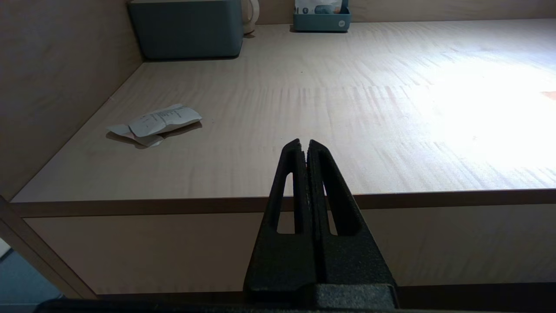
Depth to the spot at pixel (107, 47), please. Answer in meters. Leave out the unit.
0.338
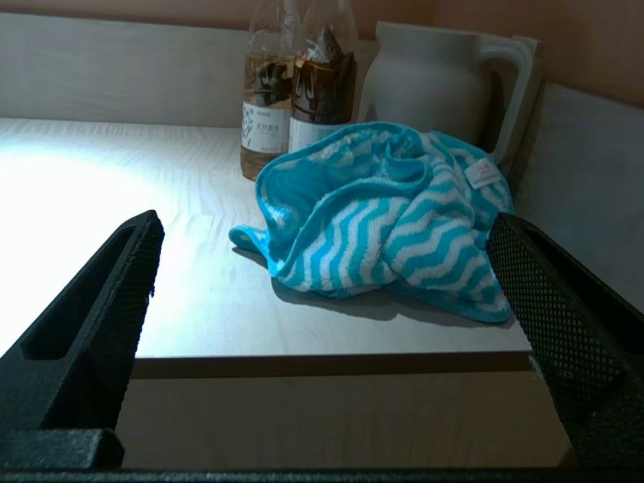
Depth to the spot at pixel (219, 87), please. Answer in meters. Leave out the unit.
0.691
